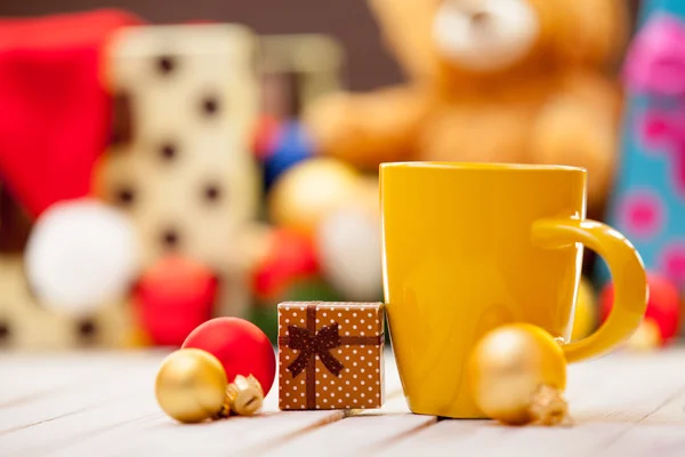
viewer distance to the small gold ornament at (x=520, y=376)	62 cm
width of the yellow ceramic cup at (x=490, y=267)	11 cm
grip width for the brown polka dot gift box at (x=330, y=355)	5 cm
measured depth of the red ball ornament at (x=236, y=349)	68 cm
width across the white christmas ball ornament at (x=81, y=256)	8 cm
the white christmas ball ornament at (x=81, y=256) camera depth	106 cm
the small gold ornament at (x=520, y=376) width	4 cm
